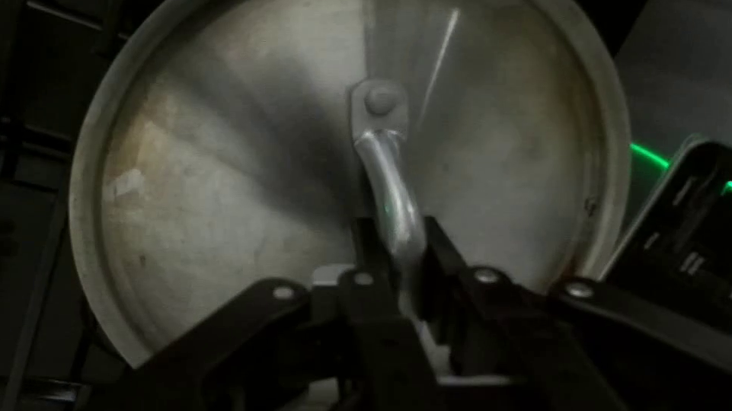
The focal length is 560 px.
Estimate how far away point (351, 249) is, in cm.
19.5
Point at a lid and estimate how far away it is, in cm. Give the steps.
Location: (217, 180)
Edge pixels: (73, 172), (615, 72)
Apparent size = √((615 − 73)² + (172 − 72)²) = 551 px
Actual size ≈ 18.3 cm
Distance from the camera = focal length × actual size ÷ apparent size = 560 × 18.3 ÷ 551 = 18.6 cm
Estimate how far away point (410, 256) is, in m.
0.149
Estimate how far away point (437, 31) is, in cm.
18.6
